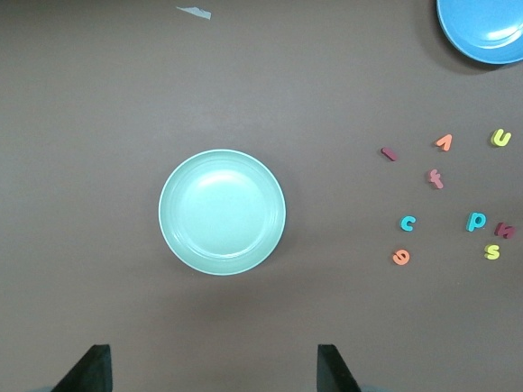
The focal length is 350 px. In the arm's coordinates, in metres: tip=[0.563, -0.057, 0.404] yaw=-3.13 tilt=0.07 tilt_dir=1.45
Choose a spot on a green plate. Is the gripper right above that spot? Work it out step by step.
Green plate: pixel (221, 206)
Spot straight below the gripper: (233, 219)
Offset right in the picture: about -0.019 m
Offset up in the picture: about 0.020 m
Picture right, in the arm's axes = (cos(yaw), sin(yaw)) = (cos(-3.13), sin(-3.13)) = (-1.000, -0.012)
Picture up, in the arm's axes = (-sin(yaw), cos(yaw)) = (0.012, -1.000)
Move = offset right * picture right + offset up * picture up = -0.019 * (-1.000, -0.012) + 0.020 * (0.012, -1.000) = (0.019, -0.020) m
Target = tip + move = (0.563, -0.057) + (0.019, -0.020) = (0.582, -0.077) m
Distance to move = sqrt(0.019^2 + (-0.020)^2) = 0.028 m
Lined up (within 0.02 m)? 0.028 >= 0.02, so no
